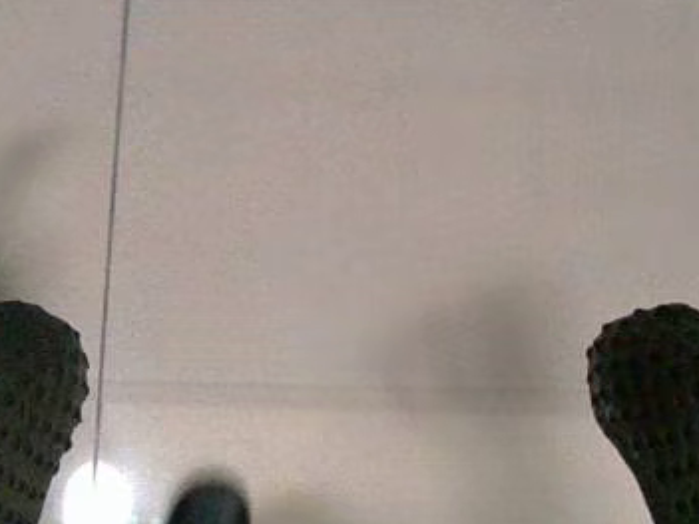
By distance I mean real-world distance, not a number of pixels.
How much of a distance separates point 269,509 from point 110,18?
0.430m

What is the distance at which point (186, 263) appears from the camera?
25.39 inches

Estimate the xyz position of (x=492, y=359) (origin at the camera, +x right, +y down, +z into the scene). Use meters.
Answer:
(0.113, 0.078, 0.651)

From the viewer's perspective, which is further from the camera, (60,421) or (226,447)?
(226,447)

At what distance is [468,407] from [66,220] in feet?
1.170

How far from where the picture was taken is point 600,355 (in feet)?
0.342

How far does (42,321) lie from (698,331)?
7.4cm

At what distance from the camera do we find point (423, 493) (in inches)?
24.66

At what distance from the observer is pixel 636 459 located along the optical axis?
9.6cm

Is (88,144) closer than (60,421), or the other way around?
(60,421)

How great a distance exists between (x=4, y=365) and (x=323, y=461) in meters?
0.562

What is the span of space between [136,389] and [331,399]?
0.153m

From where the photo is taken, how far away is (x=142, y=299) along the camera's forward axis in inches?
25.06

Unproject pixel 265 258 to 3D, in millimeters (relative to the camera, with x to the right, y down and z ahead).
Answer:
(-69, -3, 652)

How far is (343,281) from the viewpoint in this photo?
655 mm

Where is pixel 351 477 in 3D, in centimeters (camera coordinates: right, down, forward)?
(0.1, 16.6, 62.2)

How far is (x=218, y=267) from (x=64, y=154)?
0.529 ft

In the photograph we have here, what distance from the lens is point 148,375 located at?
0.625m

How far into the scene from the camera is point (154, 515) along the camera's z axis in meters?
0.604

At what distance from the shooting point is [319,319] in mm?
646
